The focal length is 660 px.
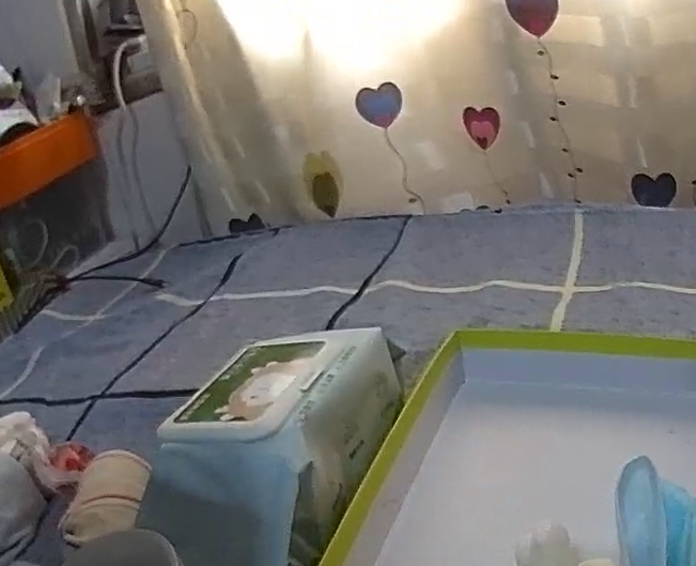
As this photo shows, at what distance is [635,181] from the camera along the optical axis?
62.2 centimetres

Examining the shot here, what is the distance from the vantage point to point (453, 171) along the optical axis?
0.680 meters

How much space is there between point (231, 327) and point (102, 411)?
12.6cm

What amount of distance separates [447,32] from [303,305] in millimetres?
334

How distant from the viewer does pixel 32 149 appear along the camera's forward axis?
0.805 meters

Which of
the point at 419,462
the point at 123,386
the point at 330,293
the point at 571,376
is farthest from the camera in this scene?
the point at 330,293

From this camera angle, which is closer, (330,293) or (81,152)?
(330,293)

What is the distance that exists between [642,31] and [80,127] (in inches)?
28.58

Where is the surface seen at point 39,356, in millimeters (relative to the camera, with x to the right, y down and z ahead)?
(-313, 52, 613)

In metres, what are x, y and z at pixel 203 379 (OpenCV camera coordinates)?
(-0.104, 0.064, 0.463)

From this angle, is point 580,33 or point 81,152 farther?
point 81,152

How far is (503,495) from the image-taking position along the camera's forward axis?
0.286 meters

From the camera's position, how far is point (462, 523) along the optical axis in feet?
0.905

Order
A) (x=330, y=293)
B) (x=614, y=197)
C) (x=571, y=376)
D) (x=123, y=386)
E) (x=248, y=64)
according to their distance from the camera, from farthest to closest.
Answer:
(x=248, y=64)
(x=614, y=197)
(x=330, y=293)
(x=123, y=386)
(x=571, y=376)

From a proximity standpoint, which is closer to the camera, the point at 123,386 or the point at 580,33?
the point at 123,386

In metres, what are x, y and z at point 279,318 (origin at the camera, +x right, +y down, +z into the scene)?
(-0.055, 0.027, 0.529)

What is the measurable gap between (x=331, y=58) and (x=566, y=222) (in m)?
0.302

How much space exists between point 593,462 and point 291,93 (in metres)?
0.550

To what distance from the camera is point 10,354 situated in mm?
648

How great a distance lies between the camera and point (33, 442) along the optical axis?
0.368m

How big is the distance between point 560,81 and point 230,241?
39.3 cm

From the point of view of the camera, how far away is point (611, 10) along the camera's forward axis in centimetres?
56.9

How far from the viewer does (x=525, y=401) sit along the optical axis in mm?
345
